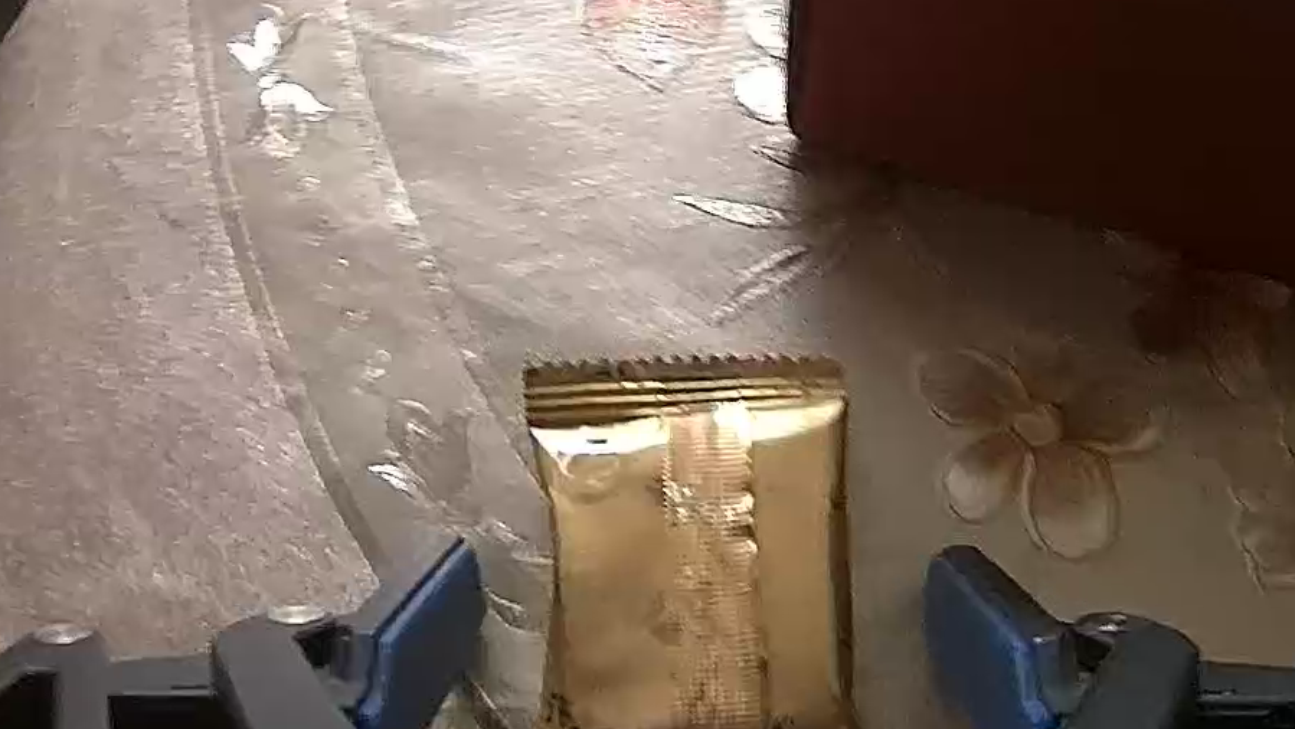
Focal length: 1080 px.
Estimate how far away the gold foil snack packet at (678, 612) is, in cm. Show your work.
Actual size ~ 4.3 cm
Edge pixels: (548, 618), (850, 605)
Apparent size = sqrt((850 - 548)**2 + (618 - 605)**2) = 302 px
Distance = focal length * actual size / apparent size = 1080 * 4.3 / 302 = 15.4 cm
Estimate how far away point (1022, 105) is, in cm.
16.3
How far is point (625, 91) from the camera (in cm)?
19.7
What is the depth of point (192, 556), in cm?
15.6
